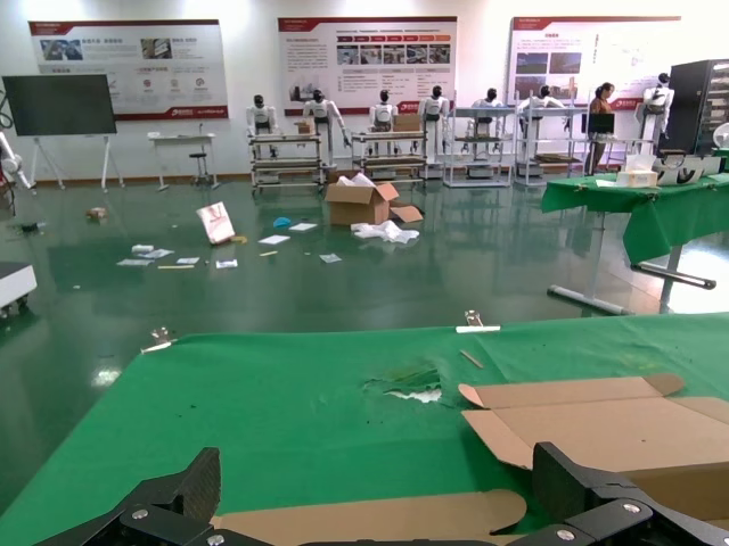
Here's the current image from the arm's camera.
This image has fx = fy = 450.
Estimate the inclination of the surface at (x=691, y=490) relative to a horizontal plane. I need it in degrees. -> approx. 77 deg
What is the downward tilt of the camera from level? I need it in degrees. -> approx. 19 deg
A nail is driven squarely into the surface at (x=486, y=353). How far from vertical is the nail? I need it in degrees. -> approx. 0 deg
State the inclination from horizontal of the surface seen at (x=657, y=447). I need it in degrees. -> approx. 18 deg
